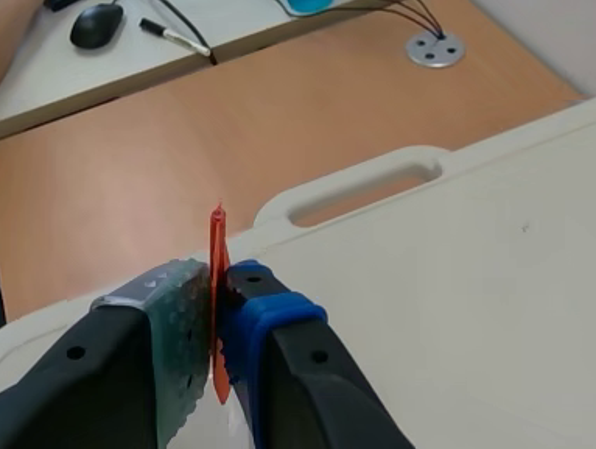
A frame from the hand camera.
**Does pixel x=83, y=74 appear closer to the camera than pixel x=165, y=346 in this picture?**
no

**Depth of pixel x=263, y=253 from the viewer (centimetres)? Digits only.**
35.7

**In the actual world, pixel x=592, y=106 is how far from pixel x=30, y=156 (centimetres)? Digits only.**
63.7

**What distance is pixel x=30, y=156 from the camera at (centimetres)? Digits only.**
76.4

**Am I right that pixel x=514, y=242 is closer to the camera than pixel x=592, y=106, or not?**
yes

**So how far away from us is pixel x=120, y=106 in this picture (centimetres)? Digits only.**
80.9

